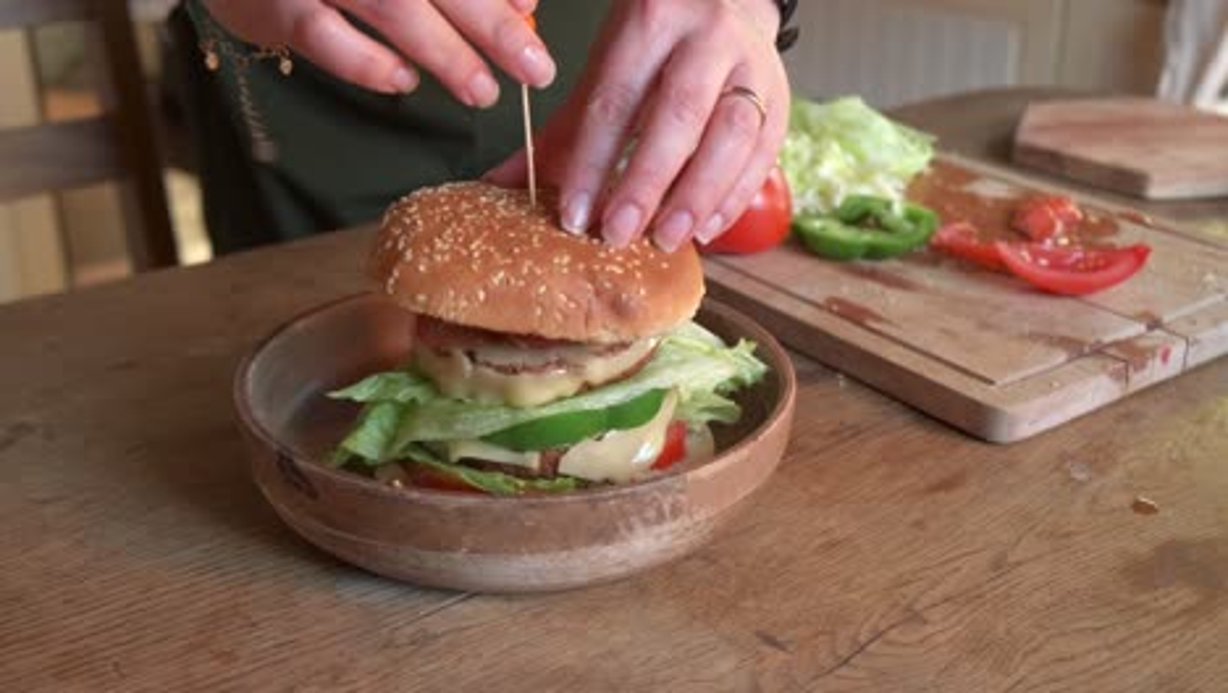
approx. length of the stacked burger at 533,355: 143 mm.
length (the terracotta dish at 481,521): 163 mm.
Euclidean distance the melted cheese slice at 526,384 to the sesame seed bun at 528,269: 40 mm.
